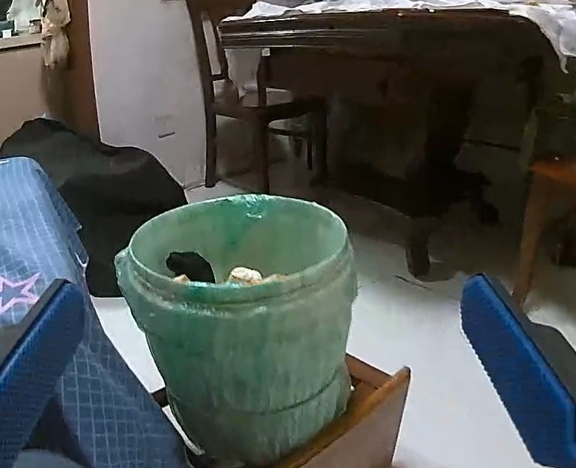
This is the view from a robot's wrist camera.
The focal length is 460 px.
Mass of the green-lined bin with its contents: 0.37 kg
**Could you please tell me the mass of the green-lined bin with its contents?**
The green-lined bin with its contents has a mass of 0.37 kg.

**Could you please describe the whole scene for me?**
A bin lined with green plastic stands in the foreground, with a few items visible inside it and pieces of brown wood around its base. Behind it are a dark wooden table and a chair on a pale floor. Blue checked fabric and a large black shape are on the left, and blue gripper fingers show at both sides.

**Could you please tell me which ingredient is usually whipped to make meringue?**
Egg whites, usually with sugar.

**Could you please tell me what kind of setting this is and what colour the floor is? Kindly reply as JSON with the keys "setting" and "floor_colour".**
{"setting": "indoor room in a home", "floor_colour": "white"}

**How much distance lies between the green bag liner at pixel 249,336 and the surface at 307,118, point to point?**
The estimated distance from the surface at 307,118 to the green bag liner at pixel 249,336 is 1.69 m.

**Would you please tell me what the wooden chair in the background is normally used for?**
It is normally used for sitting on.

